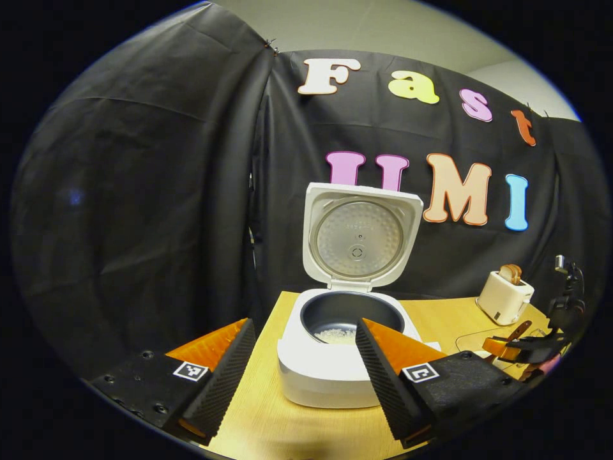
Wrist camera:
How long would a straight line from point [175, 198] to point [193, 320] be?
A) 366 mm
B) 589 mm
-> A) 366 mm
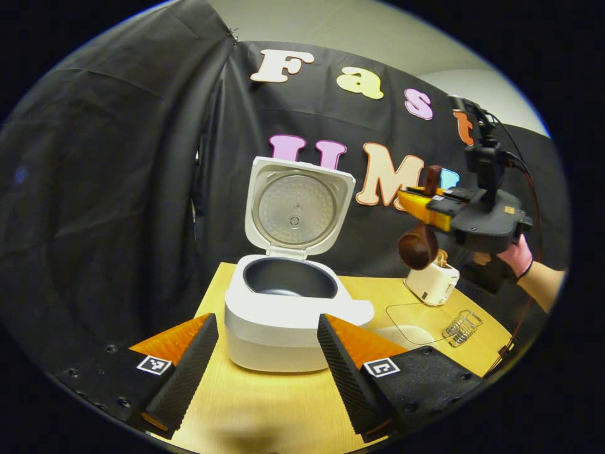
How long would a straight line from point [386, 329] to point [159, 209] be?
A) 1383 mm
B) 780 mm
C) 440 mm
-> B) 780 mm
